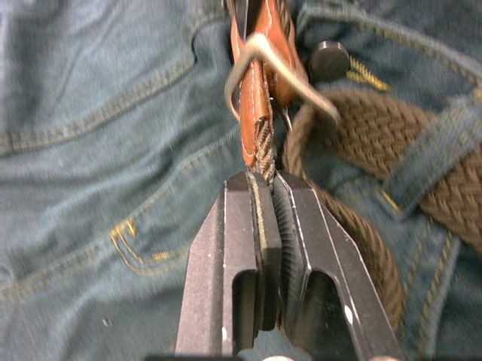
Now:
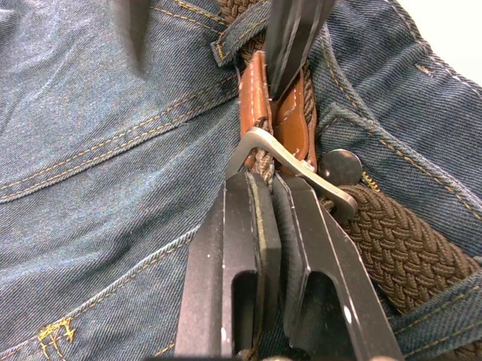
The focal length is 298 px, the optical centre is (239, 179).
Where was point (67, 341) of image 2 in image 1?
[131, 235]
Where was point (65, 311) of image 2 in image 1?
[128, 215]
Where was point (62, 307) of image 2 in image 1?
[126, 212]
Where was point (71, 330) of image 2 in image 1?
[133, 228]
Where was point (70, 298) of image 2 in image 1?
[131, 205]
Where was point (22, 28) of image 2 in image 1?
out of view
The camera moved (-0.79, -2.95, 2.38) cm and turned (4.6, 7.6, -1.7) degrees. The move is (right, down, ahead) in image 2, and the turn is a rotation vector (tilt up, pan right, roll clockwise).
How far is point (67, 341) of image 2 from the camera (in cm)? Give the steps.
In image 1: (131, 235)
Lens distortion: small
With the camera's turn undone = (131, 235) rotated by (-4.6, -7.6, 1.7) degrees = (79, 260)
Parallax in y = 260 − 341 = -81 px
Pixels from centre = 260 − 179 = 81 px
Depth = (focal length × move down − pixels from centre × move ahead) / parallax = (298 × (-2.95) − 81 × 2.38) / (-81) = (-879.1 − 192.78) / (-81) = -1071.88 / (-81) = 13.2 cm
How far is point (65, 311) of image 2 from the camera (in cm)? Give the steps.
In image 1: (128, 215)
Lens distortion: small
With the camera's turn undone = (128, 215) rotated by (-4.6, -7.6, 1.7) degrees = (77, 238)
Parallax in y = 238 − 311 = -73 px
Pixels from centre = 238 − 179 = 59 px
Depth = (focal length × move down − pixels from centre × move ahead) / parallax = (298 × (-2.95) − 59 × 2.38) / (-73) = (-879.1 − 140.42) / (-73) = -1019.52 / (-73) = 14.0 cm
